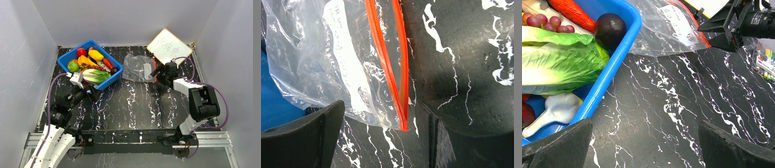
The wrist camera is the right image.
**Whether the blue bin @ (610, 68) is to the gripper's right.**
No.

**Report the depth value at the blue bin @ (610, 68).**
0.268 m.

